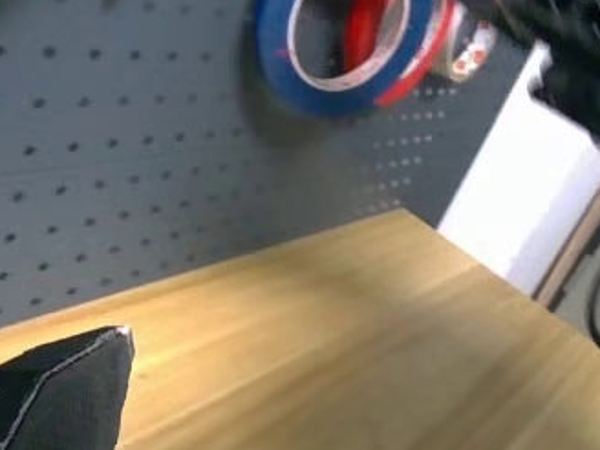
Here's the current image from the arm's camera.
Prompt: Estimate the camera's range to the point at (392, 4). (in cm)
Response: 45.8

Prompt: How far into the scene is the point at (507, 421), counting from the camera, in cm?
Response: 49.8

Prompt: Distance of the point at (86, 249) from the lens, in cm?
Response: 40.9

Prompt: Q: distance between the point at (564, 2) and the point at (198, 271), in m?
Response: 0.321

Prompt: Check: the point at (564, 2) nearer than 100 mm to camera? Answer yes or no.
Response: No.

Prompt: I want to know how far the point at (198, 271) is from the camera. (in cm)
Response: 50.9

